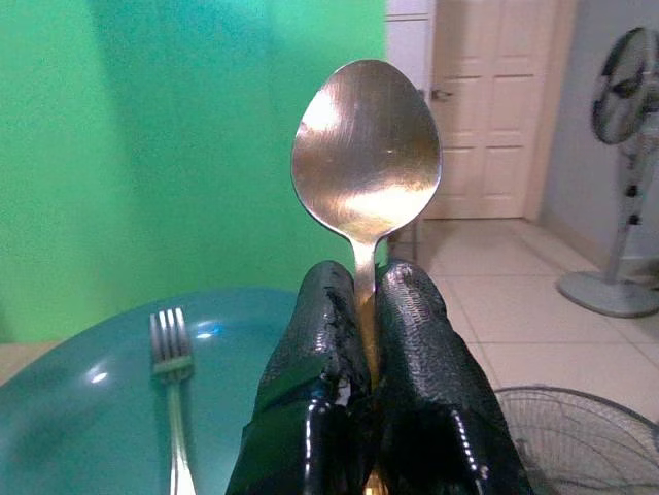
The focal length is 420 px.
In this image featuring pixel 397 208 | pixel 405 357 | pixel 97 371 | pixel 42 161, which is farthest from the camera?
pixel 42 161

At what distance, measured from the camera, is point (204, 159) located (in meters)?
0.351

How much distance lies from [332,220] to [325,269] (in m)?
0.017

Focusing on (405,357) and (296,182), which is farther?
(296,182)

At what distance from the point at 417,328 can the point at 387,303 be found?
0.045 feet

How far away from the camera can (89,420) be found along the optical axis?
9.61 inches

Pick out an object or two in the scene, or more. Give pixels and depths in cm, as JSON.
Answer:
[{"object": "spoon", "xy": [366, 155], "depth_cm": 11.6}]

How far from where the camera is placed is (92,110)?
34.3 centimetres

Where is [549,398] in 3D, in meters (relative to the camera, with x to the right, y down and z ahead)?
(0.324, 0.228, 0.614)

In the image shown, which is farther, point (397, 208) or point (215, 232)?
point (215, 232)

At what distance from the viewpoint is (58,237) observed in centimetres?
38.6

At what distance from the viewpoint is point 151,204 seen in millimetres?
368

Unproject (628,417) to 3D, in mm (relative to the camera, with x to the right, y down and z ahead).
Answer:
(407, 235, 568)

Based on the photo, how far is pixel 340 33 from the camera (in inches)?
12.15

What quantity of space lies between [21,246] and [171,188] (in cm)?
16.2

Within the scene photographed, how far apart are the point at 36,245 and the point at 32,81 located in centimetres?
14.6

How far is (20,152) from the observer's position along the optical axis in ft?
1.176

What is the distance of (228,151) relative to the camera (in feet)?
1.139
